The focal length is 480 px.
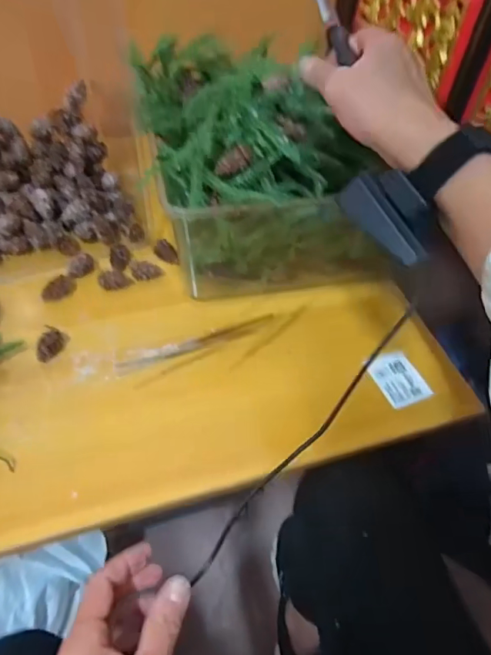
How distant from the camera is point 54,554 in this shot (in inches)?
25.36

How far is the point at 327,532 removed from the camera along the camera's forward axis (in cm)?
44.7

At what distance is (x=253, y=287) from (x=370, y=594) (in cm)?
32.9

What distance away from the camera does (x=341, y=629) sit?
417 millimetres

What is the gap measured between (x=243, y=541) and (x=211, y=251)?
0.567 meters

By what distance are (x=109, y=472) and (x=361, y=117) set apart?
34.6 centimetres

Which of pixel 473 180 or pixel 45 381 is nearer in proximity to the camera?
pixel 473 180

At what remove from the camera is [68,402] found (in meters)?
0.450

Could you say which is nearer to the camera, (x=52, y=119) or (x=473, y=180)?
(x=473, y=180)

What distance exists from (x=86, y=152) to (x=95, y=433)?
13.77 inches

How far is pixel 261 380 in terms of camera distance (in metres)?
0.483

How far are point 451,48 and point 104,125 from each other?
21.20 inches

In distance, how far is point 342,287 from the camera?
555 millimetres

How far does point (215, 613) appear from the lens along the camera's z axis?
0.789 metres

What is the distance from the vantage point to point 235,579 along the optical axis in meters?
0.812

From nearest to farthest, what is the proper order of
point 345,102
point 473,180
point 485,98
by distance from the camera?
1. point 473,180
2. point 345,102
3. point 485,98

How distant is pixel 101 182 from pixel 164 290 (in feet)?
0.534

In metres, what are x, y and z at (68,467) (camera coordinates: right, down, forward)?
(-0.153, 0.121, 0.413)

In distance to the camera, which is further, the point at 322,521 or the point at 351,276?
the point at 351,276

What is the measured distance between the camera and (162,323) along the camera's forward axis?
20.55 inches

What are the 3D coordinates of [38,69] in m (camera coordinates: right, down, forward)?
(-0.313, -0.389, 0.721)

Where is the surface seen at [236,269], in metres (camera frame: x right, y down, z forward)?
(-0.010, -0.063, 0.516)

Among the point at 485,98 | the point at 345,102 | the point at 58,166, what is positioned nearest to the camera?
the point at 345,102
